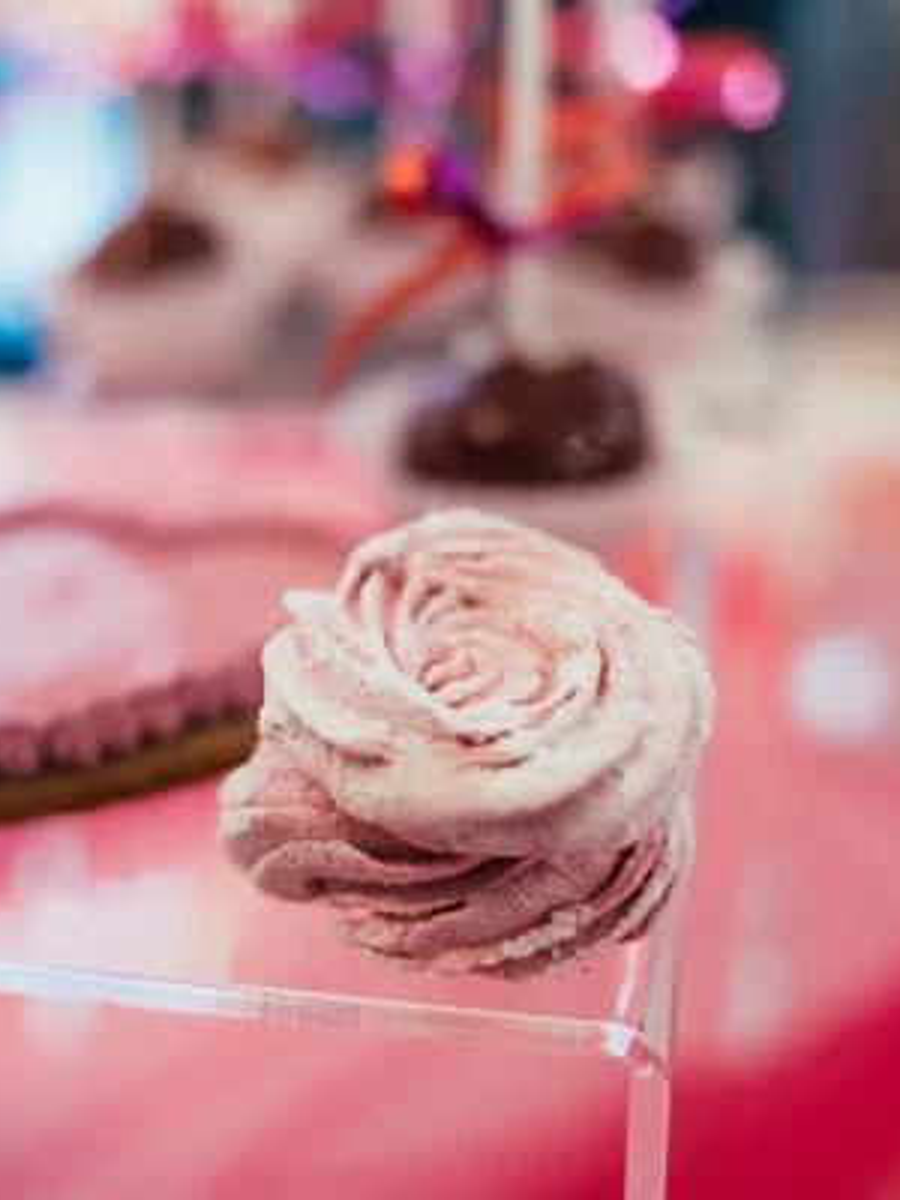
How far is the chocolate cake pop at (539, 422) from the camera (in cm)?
41.2
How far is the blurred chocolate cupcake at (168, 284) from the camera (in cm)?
58.7
